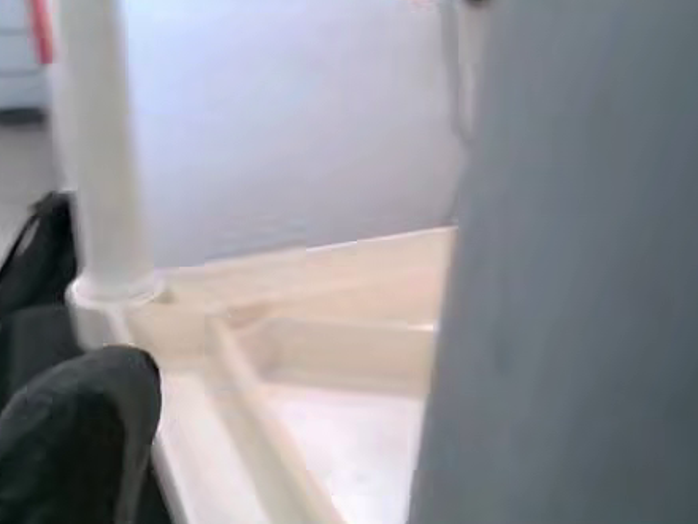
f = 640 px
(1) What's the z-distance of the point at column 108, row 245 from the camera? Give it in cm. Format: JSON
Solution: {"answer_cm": 36.2}
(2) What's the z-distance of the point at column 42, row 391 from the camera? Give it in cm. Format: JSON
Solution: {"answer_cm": 7.1}
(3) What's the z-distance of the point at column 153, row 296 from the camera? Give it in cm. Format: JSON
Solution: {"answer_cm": 38.3}
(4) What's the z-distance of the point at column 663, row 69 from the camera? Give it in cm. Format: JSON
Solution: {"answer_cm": 5.4}
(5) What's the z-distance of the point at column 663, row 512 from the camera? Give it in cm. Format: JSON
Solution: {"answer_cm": 4.4}
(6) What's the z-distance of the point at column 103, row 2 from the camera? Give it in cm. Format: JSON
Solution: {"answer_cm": 31.5}
